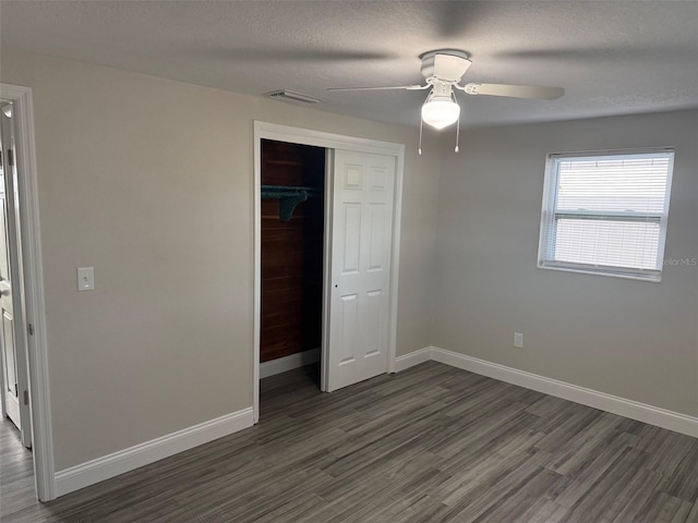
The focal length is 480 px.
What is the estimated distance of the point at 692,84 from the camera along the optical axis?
2564 millimetres

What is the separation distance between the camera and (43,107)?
7.72 feet

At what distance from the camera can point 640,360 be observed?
3662mm

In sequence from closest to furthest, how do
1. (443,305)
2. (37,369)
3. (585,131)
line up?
(37,369), (585,131), (443,305)

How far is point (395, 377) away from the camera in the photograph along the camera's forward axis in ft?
14.7

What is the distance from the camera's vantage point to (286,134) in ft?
11.2

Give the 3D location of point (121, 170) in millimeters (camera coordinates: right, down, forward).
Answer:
(-1266, -507, 2646)

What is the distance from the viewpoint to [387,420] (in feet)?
11.9

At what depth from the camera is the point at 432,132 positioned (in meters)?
4.59

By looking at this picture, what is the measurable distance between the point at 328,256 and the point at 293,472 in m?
1.69

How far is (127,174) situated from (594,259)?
3506 millimetres

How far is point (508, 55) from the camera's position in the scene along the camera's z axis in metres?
2.10

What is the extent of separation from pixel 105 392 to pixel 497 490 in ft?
7.67

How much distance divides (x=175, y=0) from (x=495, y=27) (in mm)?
1149

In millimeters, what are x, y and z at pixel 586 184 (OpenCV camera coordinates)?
(1945, -631, 3898)

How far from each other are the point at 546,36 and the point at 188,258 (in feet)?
7.48

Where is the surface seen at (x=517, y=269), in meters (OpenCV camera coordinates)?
(1.52, 0.07, 4.30)

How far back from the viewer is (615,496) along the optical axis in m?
2.76

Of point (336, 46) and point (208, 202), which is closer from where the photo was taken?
point (336, 46)

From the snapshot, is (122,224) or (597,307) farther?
(597,307)

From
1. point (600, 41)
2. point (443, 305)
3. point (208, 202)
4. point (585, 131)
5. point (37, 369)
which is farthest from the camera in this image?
point (443, 305)

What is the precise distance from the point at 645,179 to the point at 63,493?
4357 mm

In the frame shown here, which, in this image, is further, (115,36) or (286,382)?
(286,382)
